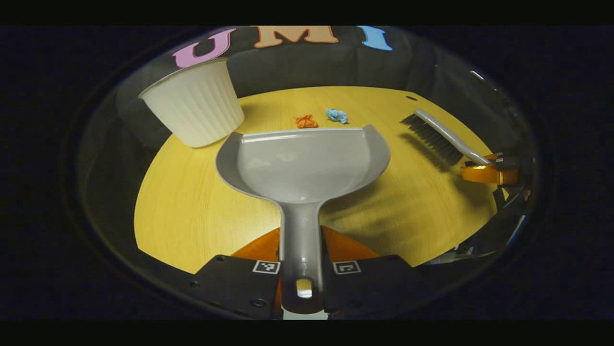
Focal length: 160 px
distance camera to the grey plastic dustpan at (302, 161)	0.192 meters.
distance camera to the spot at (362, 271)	0.062 meters.
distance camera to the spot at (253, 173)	0.186 meters.
